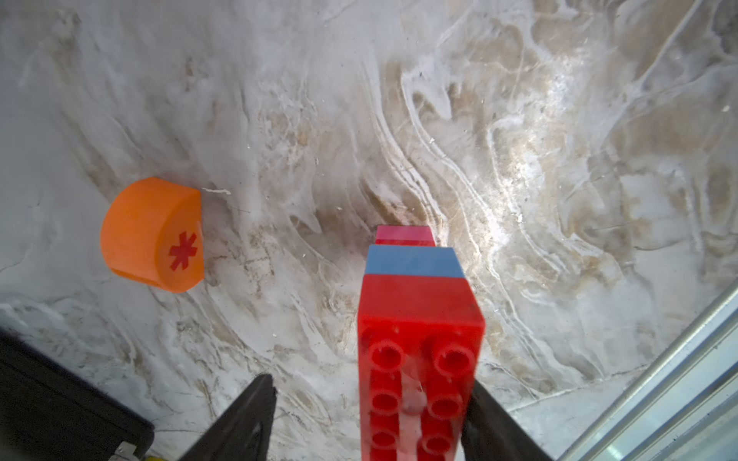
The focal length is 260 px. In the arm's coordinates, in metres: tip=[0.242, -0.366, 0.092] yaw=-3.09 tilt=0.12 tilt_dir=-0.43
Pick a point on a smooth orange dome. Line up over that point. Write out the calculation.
Smooth orange dome: pixel (152, 236)
Where the gripper would land: (365, 385)
Offset right in the image ≈ -0.120 m
Offset up in the image ≈ 0.030 m
Image right, in the arm's axes = (cos(yaw), sin(yaw)) = (cos(-3.09), sin(-3.09)) = (-0.999, -0.052)
Image up, in the arm's axes = (-sin(yaw), cos(yaw)) = (0.052, -0.999)
Move = offset right × image right + offset up × image up = -0.120 × (-0.999, -0.052) + 0.030 × (0.052, -0.999) = (0.121, -0.024) m
New position = tip + move = (0.242, -0.366) + (0.121, -0.024) = (0.363, -0.390) m
Distance to move = √(0.121² + (-0.024)²) = 0.123 m
Lined up before the move (within 0.02 m)? 0.123 ≥ 0.02, so no
